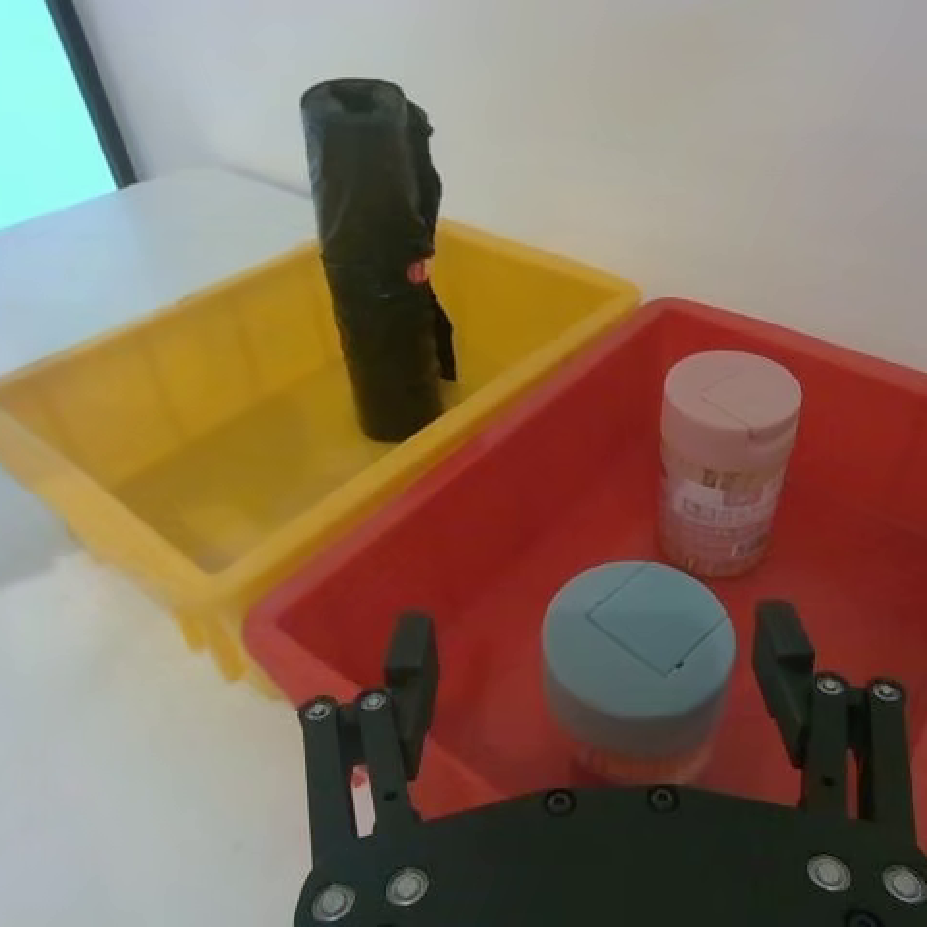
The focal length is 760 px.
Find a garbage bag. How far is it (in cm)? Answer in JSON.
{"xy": [375, 182], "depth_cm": 29.4}
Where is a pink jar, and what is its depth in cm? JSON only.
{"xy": [730, 404], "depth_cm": 26.9}
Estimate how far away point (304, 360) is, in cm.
42.0
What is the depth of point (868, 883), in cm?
9.5
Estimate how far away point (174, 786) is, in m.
0.253
